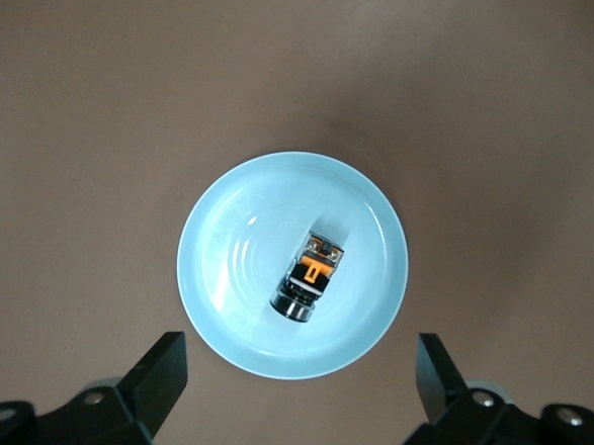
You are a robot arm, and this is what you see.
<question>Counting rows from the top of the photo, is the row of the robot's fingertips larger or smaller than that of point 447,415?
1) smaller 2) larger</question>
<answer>1</answer>
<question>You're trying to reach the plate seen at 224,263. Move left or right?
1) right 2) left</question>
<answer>2</answer>
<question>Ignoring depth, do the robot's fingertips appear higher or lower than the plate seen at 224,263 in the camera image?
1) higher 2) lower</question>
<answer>2</answer>
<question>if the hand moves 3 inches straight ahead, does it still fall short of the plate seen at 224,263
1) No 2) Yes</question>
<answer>2</answer>
